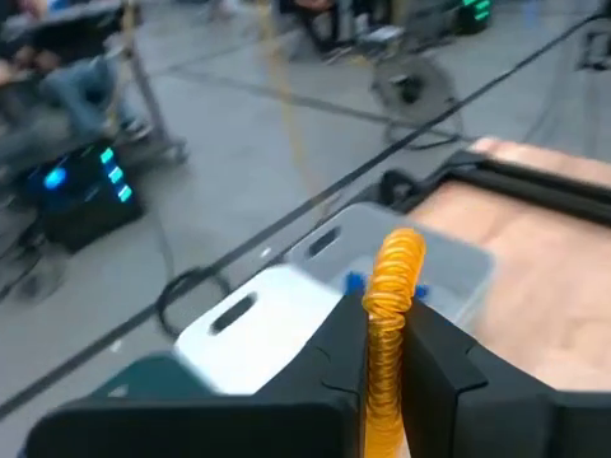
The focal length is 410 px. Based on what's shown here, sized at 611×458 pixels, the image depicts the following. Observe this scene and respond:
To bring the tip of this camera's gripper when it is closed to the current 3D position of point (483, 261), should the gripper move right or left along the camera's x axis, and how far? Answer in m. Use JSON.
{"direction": "right", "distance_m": 0.164}

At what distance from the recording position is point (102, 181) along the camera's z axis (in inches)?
89.96

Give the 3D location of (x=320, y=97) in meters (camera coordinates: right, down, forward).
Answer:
(0.131, -1.140, 3.580)

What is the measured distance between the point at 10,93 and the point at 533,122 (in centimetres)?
305.8

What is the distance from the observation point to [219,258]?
1977 millimetres

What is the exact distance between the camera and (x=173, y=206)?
2.434m

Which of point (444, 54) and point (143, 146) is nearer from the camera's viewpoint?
point (143, 146)

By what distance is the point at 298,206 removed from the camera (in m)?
2.244

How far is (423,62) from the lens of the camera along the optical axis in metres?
2.350

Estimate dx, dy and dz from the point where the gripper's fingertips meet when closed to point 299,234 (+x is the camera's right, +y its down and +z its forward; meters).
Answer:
(-0.043, 0.008, 1.941)

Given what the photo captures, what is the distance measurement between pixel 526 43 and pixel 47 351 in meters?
4.629

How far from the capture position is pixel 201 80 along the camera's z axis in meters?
4.413

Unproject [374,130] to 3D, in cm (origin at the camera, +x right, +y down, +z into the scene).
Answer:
(49.4, -69.8, 290.1)

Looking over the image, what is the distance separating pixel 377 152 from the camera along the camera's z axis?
2.631 meters

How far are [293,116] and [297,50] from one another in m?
2.020

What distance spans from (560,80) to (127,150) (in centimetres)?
332.5

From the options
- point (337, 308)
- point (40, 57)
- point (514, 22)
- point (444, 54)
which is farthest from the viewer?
point (514, 22)

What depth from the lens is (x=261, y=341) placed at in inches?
15.97

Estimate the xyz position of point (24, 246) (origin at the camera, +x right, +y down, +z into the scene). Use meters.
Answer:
(-1.475, 0.091, 2.267)

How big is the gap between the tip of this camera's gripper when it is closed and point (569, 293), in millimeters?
443

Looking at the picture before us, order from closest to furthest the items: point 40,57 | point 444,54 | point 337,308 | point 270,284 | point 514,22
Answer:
point 337,308, point 270,284, point 40,57, point 444,54, point 514,22

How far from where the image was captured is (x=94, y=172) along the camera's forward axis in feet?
7.368

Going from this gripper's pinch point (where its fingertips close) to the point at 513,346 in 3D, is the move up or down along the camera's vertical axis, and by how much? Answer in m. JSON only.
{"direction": "down", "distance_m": 0.100}

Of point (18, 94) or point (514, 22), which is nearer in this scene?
point (18, 94)

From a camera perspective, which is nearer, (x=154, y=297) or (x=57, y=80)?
(x=154, y=297)

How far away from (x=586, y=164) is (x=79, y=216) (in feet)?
7.373

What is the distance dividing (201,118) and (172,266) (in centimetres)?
190.4
